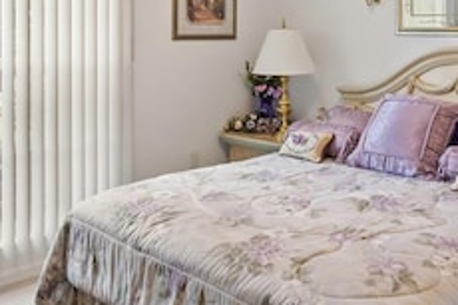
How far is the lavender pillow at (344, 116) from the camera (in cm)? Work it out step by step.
Opposite edges: (325, 109), (368, 121)
Physical size ≈ 26.8 cm
Size in pixels = sqrt((368 - 325)^2 + (121 - 109)^2) = 45 px
Focal length ≈ 630 px
Depth = focal length * physical size / size in pixels = 630 * 26.8 / 45 = 375.2 cm
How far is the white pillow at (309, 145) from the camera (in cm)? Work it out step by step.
Opposite edges: (281, 143), (330, 143)
Physical size ≈ 27.7 cm
Size in pixels = 330 - 281 = 49 px
Depth = focal length * physical size / size in pixels = 630 * 27.7 / 49 = 356.1 cm
